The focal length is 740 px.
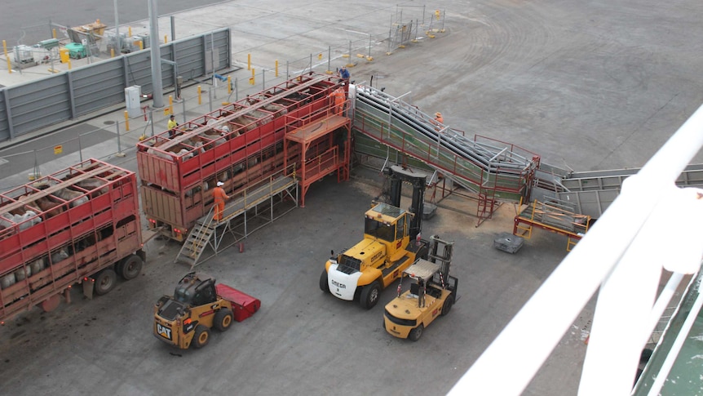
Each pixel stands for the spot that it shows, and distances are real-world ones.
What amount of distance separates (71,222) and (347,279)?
7.82 m

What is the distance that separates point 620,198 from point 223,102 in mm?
35378

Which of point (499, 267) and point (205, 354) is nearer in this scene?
point (205, 354)

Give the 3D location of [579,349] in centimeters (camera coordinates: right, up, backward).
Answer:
(626, -417, -2036)

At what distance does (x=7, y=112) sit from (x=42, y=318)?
46.1 ft

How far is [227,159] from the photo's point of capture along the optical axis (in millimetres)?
25125

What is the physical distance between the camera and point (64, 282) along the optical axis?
67.5ft

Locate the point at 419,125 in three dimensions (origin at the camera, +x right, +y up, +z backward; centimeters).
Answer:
(264, 281, -2870)

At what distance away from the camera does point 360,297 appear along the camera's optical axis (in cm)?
2159

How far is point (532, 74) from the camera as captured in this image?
44156 mm

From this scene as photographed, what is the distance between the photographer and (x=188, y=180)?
77.8 feet

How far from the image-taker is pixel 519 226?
89.2 ft

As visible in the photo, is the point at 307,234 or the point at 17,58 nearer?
the point at 307,234

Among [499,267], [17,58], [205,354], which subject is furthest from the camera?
[17,58]

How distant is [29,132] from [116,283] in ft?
44.6

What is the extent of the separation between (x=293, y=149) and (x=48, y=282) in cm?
1061

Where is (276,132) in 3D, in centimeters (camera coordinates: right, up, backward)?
(-273, 236, -2683)

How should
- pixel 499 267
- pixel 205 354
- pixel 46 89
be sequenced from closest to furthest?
pixel 205 354 < pixel 499 267 < pixel 46 89

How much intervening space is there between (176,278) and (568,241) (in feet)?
43.7

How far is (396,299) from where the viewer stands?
20.7 meters

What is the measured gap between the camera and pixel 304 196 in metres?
28.2

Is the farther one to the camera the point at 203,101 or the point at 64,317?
the point at 203,101

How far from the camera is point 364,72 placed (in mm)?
42469
